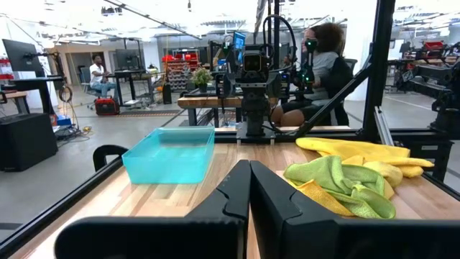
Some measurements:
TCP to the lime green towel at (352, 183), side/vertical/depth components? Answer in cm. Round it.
right 21; down 17; forward 26
